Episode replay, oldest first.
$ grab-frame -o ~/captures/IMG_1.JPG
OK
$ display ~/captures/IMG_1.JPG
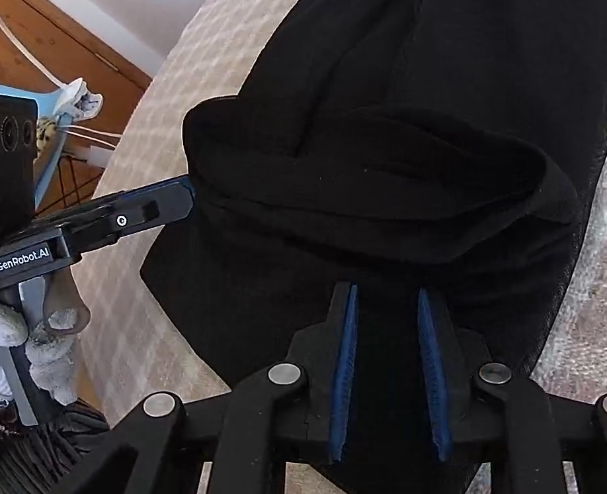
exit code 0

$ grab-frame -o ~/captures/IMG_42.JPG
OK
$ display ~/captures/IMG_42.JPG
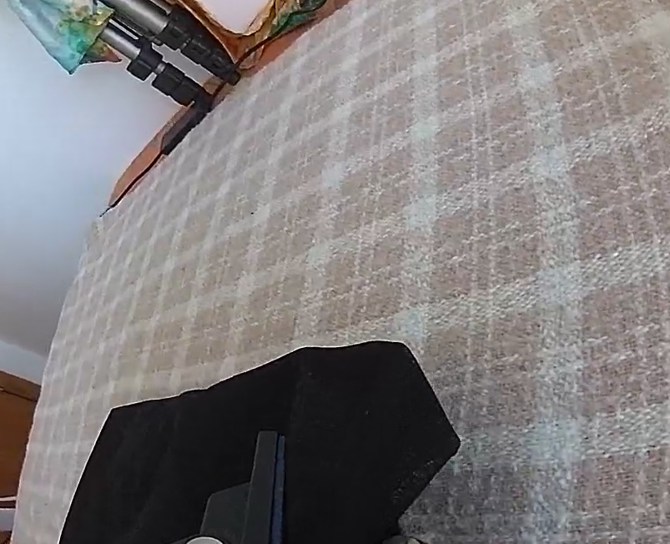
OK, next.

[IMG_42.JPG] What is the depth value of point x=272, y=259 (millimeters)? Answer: 230mm
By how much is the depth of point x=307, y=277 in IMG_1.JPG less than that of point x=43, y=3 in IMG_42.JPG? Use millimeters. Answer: 154mm
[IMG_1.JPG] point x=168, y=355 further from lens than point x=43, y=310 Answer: yep
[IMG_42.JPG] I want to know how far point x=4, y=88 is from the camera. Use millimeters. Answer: 487mm
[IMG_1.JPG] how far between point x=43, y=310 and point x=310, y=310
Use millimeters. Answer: 100mm
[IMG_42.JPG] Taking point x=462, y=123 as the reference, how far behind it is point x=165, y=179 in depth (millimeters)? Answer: 236mm
